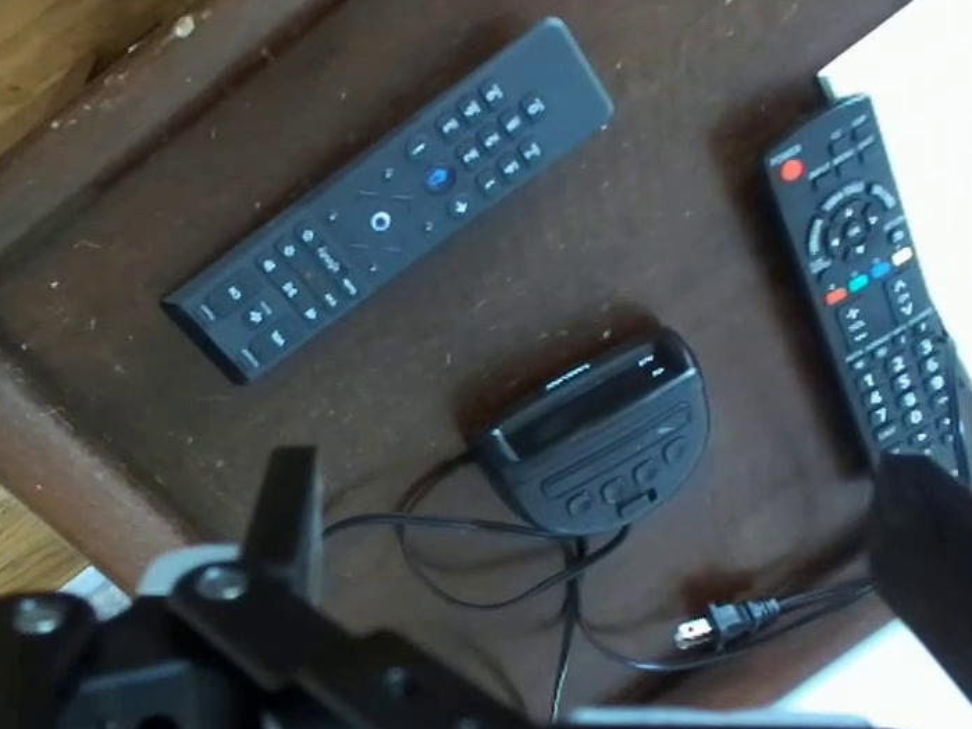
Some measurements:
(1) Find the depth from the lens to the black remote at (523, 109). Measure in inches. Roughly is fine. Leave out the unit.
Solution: 14
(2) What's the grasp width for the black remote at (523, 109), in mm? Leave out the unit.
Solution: 44
